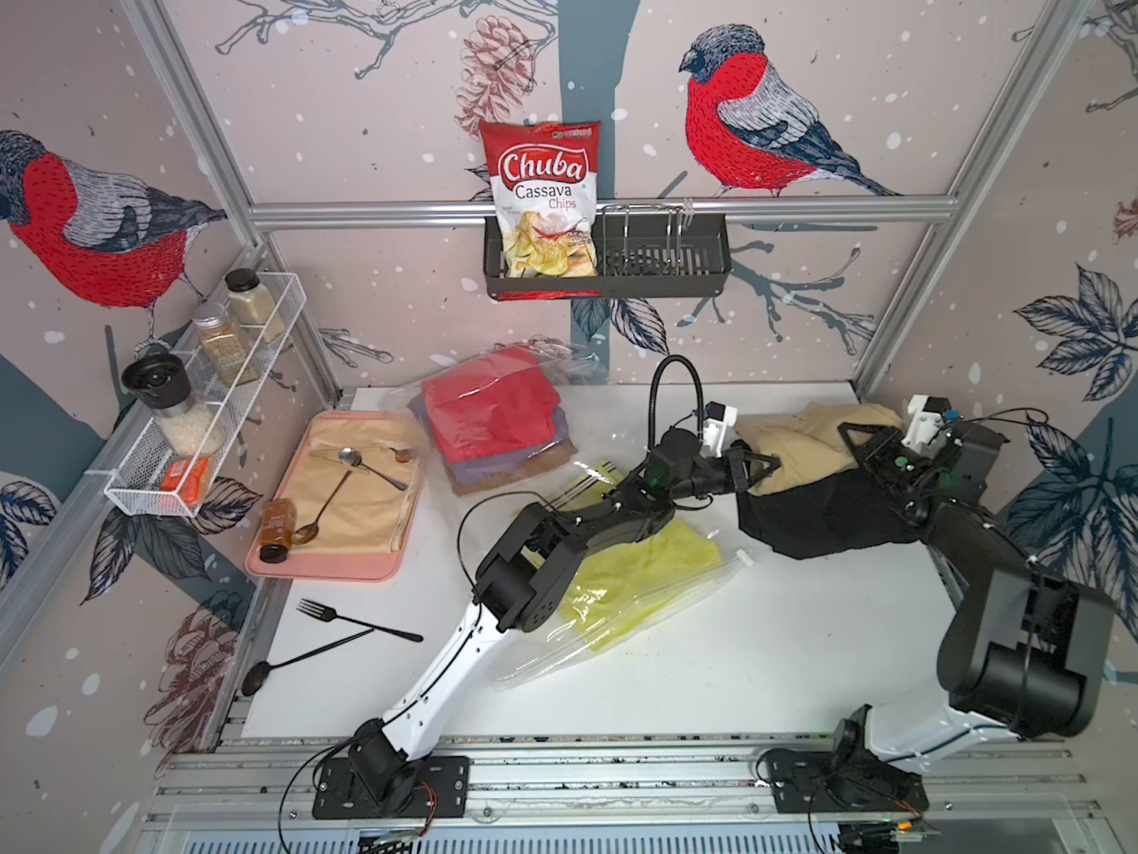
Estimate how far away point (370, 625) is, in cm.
89.5
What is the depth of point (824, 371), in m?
1.250
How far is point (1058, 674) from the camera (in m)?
0.452
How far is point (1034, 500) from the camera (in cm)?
82.2
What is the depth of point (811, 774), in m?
0.747
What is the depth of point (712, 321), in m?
1.184
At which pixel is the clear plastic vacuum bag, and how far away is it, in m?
(488, 417), 1.059 m
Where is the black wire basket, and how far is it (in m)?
(645, 251), 1.094 m
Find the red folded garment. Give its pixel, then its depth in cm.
(498, 402), 107.6 cm
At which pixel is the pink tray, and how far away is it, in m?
(346, 508), 1.033 m
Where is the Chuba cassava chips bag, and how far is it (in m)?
(545, 196), 0.838 m
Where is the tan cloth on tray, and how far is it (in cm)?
(356, 479), 107.8 cm
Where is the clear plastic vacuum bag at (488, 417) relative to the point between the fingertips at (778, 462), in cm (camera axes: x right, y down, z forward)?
-49.3, -7.8, 16.1
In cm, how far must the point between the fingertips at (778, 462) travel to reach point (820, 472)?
6.5
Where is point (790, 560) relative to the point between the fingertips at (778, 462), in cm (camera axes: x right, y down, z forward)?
3.8, 16.9, 4.9
